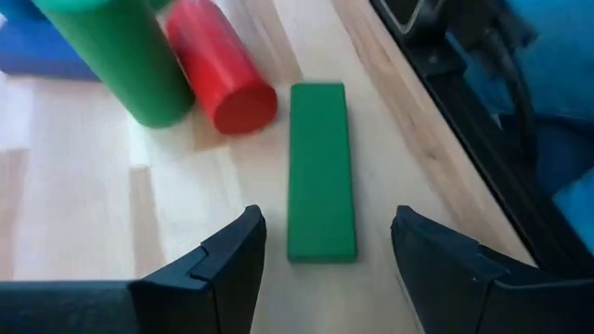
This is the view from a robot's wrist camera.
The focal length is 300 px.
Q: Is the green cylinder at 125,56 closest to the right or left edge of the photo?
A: Left.
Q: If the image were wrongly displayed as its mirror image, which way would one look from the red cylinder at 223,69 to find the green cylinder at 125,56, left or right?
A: Right.
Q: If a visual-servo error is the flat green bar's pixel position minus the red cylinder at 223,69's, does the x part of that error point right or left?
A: Right.
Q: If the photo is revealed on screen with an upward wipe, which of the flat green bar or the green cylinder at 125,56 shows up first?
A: The flat green bar.
